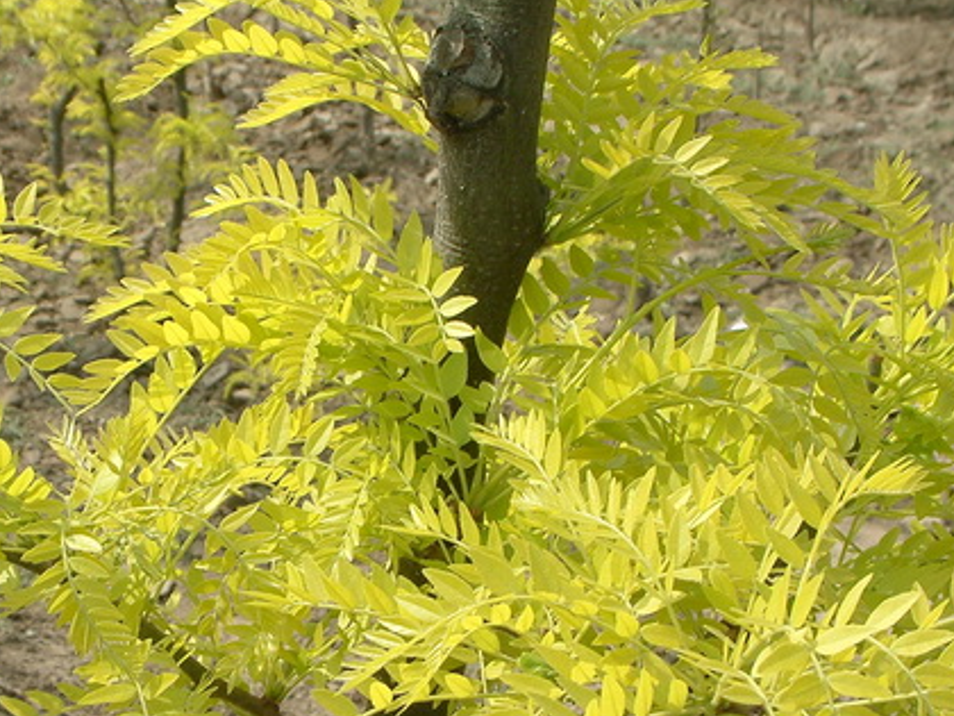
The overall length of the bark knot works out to 4 cm.
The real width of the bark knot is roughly 3 cm.
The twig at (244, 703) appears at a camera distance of 74 cm.
